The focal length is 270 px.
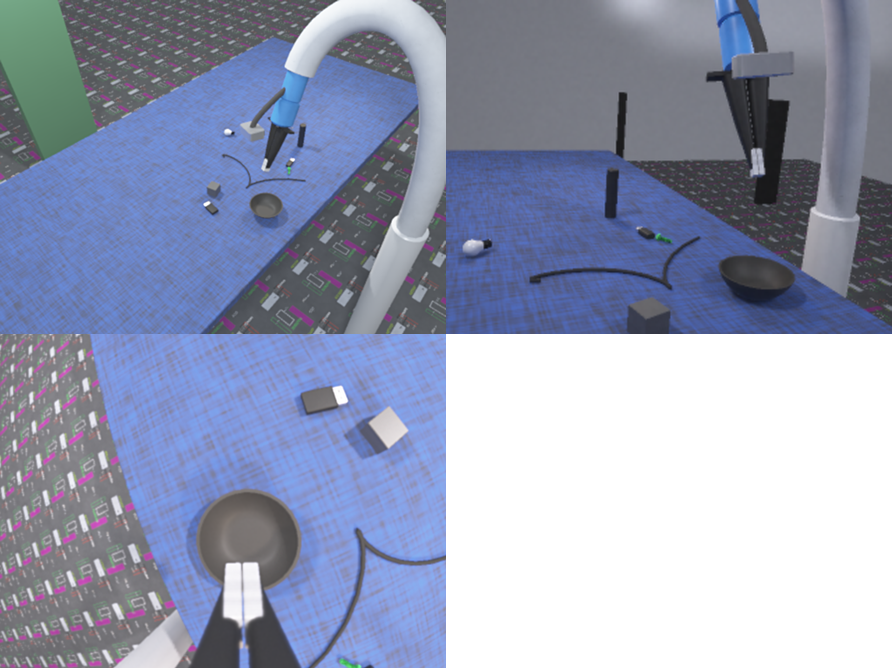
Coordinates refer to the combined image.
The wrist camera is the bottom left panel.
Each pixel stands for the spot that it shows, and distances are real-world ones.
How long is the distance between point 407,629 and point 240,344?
363 millimetres

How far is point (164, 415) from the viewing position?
0.898ft

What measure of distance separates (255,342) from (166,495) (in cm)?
19.1

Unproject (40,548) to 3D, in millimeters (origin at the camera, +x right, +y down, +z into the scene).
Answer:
(-1121, 296, 1357)

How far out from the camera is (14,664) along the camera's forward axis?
1514 mm

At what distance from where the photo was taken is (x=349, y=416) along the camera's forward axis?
23.2cm

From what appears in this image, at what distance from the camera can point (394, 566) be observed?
22.1cm

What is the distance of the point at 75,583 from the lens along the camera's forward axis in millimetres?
1292

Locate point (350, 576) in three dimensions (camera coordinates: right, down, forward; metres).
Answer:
(0.123, 0.074, 0.231)

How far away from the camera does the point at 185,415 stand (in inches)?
10.57

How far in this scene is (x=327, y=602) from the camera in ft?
0.775

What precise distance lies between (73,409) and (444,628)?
1.700 m

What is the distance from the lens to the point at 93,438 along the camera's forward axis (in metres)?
1.260

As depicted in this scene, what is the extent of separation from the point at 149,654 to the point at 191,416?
1.425 ft
